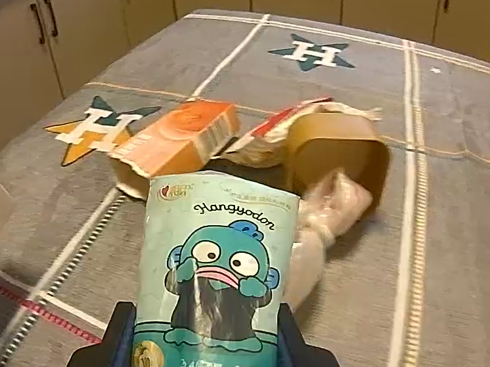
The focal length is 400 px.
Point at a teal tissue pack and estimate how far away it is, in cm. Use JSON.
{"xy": [219, 233], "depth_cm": 11.7}
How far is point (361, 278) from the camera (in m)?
0.222
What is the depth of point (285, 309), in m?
0.113
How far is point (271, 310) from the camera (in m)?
0.107
